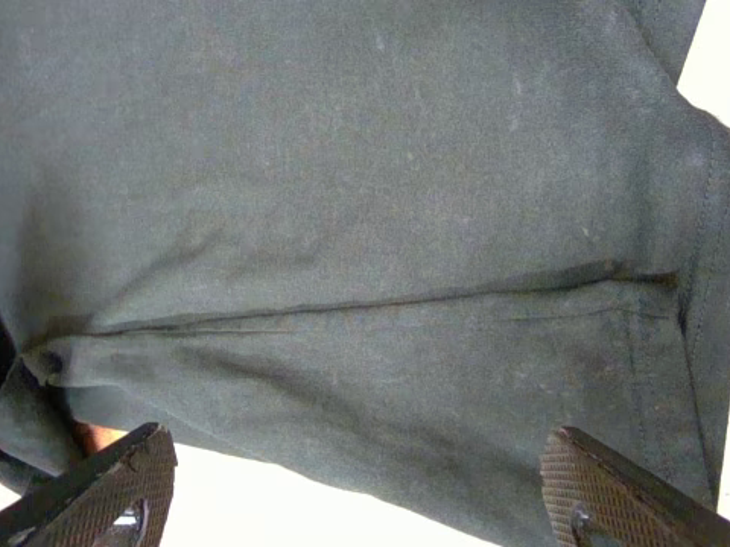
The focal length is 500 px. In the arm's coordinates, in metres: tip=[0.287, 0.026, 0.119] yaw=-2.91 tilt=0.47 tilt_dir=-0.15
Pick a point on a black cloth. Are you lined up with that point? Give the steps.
Black cloth: pixel (347, 233)
Where the gripper would land: (489, 284)
Gap right in the image ≈ -0.067 m
Gap up in the image ≈ 0.016 m
Image right, in the arm's axes = (cos(yaw), sin(yaw)) = (cos(-2.91), sin(-2.91)) = (-0.973, -0.230)
Image up, in the arm's axes = (-sin(yaw), cos(yaw)) = (0.230, -0.973)
Move = gap right * image right + gap up * image up = -0.067 * (-0.973, -0.230) + 0.016 * (0.230, -0.973) = (0.069, 0.000) m
Goal = tip + move = (0.287, 0.026) + (0.069, 0.000) = (0.356, 0.026) m
Distance to move = sqrt(0.069^2 + 0.000^2) = 0.069 m
Lined up (within 0.02 m)? 0.069 >= 0.02, so no
